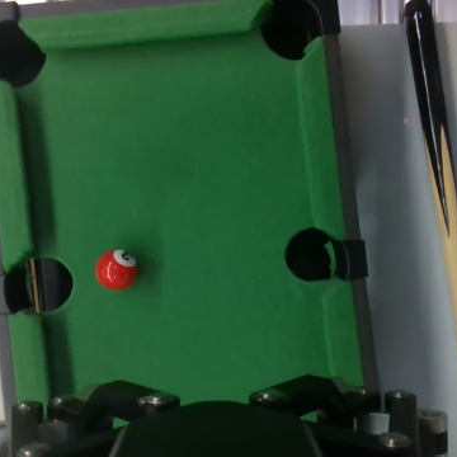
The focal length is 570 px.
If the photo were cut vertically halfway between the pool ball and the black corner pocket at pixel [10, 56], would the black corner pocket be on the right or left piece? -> left
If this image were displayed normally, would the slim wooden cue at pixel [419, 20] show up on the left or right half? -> right
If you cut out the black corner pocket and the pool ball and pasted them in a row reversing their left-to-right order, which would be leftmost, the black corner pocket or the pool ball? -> the pool ball
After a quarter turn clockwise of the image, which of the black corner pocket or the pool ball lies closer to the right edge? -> the black corner pocket
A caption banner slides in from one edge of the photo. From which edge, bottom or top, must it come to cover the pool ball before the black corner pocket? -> bottom
